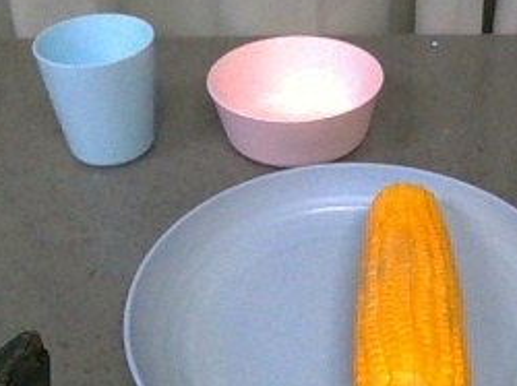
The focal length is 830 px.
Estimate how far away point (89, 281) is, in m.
0.454
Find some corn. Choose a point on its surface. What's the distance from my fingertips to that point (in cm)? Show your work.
Where the fingertips would meet: at (383, 351), depth: about 10.0 cm
Corn: at (410, 312), depth: about 36.3 cm
Forward = object depth - fingertip depth = 36.3 - 10.0 = 26.3 cm
Right of the fingertips: about 3.2 cm
Down from the fingertips: about 4.2 cm
Total distance = sqrt(forward^2 + right^2 + down^2) = sqrt(26.3^2 + 3.2^2 + 4.2^2) = 26.8 cm
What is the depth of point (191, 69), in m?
0.663
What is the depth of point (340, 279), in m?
0.444
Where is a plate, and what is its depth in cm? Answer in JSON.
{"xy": [245, 331], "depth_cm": 41.3}
